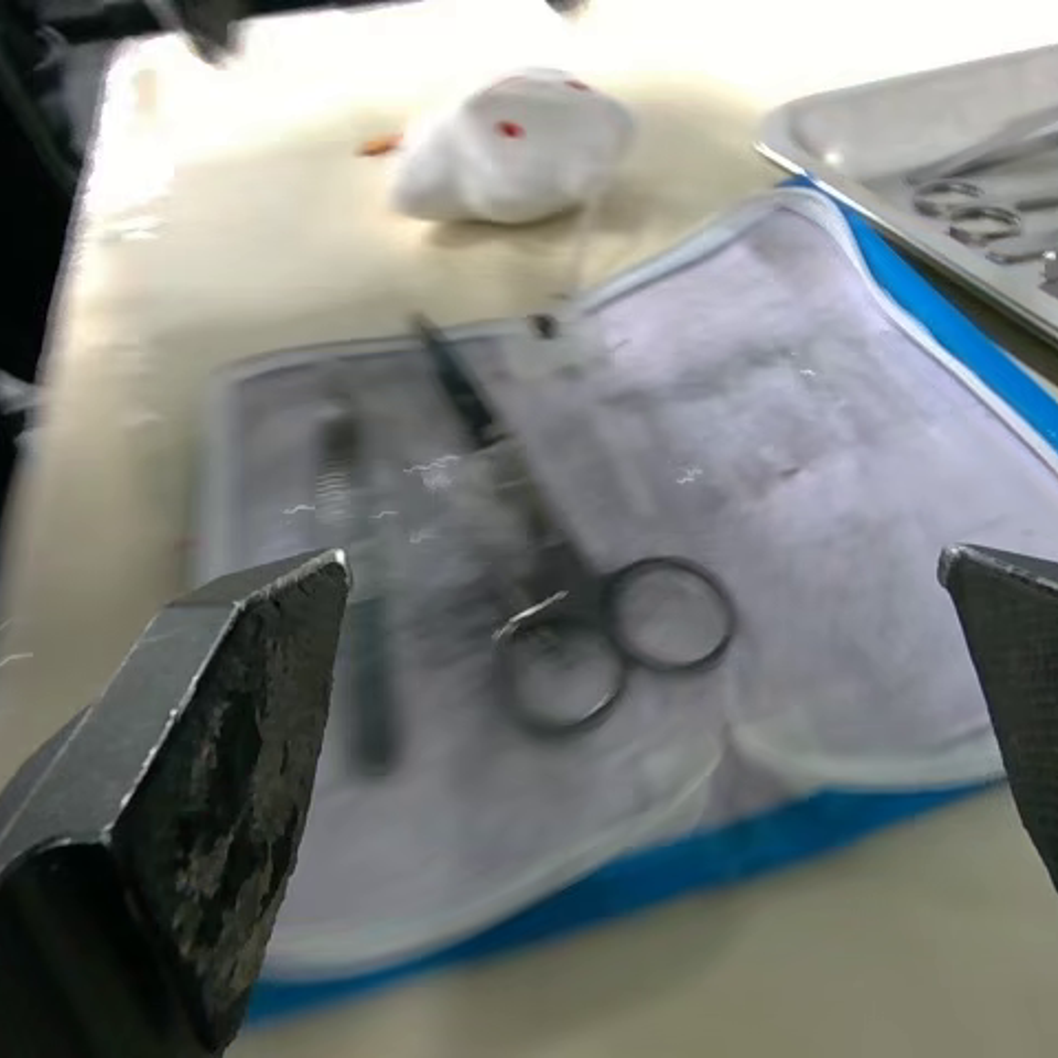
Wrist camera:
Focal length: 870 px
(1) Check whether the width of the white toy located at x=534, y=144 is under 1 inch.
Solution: No.
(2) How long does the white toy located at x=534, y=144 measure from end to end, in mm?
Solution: 84 millimeters.
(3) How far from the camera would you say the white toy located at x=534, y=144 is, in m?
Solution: 0.278 meters.
